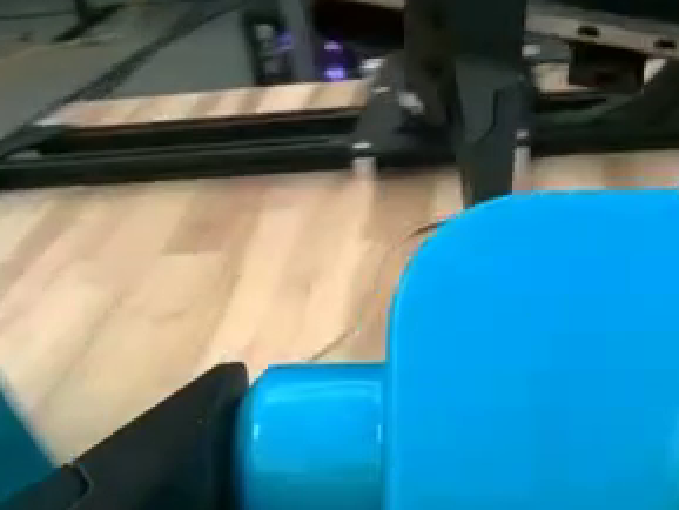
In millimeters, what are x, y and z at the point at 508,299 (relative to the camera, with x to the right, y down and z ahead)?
(20, 5, 88)

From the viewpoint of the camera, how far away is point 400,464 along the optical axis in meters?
0.082

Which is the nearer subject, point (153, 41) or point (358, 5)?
point (358, 5)

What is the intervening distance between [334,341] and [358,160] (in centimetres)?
18.2

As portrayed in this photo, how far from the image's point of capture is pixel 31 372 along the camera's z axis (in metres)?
0.414

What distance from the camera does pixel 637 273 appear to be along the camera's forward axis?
87 mm

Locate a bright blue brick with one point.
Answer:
(543, 428)

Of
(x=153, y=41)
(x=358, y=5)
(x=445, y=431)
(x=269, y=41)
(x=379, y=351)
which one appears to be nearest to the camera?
(x=445, y=431)

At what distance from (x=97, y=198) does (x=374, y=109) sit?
0.222 m

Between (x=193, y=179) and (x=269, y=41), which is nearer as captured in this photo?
(x=193, y=179)

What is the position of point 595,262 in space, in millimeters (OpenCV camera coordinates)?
(30, 1, 88)

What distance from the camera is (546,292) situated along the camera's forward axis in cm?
8.8

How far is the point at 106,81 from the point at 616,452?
381.2 centimetres

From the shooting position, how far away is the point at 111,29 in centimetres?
432.9

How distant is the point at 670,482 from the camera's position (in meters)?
0.079

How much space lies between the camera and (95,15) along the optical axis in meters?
4.580

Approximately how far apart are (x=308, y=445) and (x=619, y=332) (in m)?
0.038

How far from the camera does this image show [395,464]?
3.21 inches
